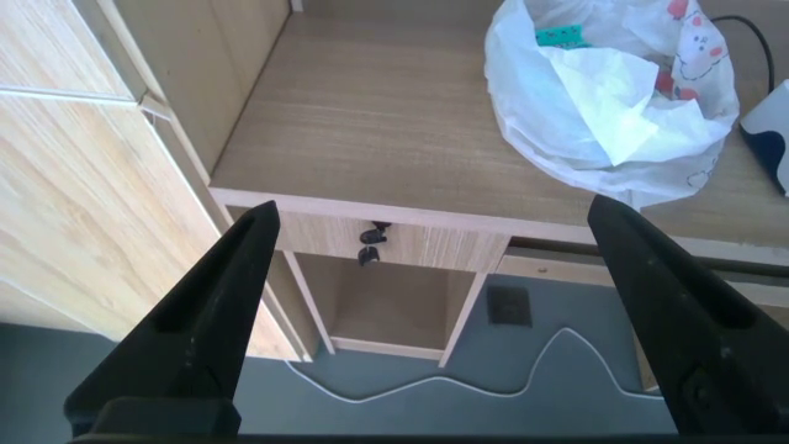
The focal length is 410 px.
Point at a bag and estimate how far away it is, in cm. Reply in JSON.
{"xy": [618, 110], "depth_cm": 35.3}
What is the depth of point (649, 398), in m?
0.999
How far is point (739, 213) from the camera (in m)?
0.409
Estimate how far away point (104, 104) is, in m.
0.312
